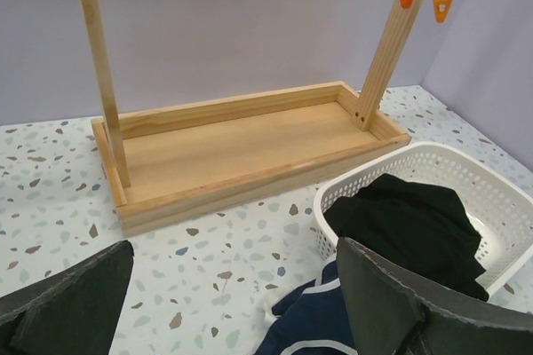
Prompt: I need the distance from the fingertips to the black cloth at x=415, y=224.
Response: 37.3cm away.

